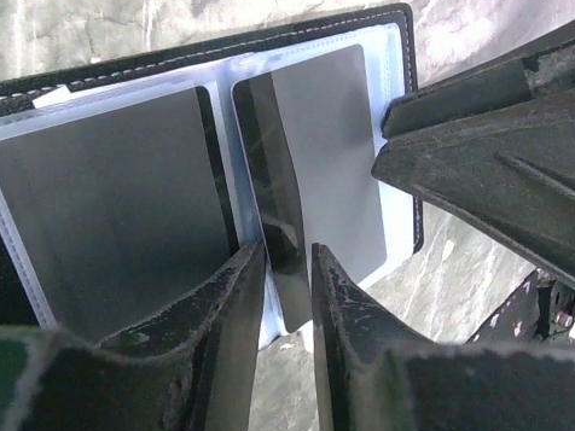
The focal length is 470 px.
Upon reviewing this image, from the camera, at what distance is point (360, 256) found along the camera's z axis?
0.593 ft

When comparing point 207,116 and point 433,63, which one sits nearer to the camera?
point 207,116

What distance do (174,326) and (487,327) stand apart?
0.256 metres

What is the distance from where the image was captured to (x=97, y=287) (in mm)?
118

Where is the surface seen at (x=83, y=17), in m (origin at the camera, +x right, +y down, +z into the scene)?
(-0.047, -0.046, 0.108)

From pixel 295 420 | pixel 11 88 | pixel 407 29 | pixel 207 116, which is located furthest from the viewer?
pixel 295 420

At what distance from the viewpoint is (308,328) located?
18.5cm

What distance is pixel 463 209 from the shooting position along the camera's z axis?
142mm

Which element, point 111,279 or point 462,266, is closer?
point 111,279

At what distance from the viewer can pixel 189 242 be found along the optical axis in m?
0.131

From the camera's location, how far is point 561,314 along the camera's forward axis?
1.103 ft

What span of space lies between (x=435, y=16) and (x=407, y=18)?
2.0 cm

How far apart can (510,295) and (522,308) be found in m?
0.025

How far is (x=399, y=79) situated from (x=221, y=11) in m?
0.075

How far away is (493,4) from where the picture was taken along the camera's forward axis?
0.206 metres

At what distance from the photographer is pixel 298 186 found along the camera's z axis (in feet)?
0.495

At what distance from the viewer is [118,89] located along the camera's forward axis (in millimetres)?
113

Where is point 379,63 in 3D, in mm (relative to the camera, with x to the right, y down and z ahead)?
(33, -54, 164)

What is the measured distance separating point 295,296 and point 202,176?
2.20 inches

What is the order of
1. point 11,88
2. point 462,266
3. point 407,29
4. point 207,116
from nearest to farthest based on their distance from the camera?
point 11,88 < point 207,116 < point 407,29 < point 462,266

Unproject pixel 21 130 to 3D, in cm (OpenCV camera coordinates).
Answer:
(-5.7, -1.8, 10.2)

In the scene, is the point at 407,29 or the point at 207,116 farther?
the point at 407,29

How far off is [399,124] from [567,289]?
25.2cm
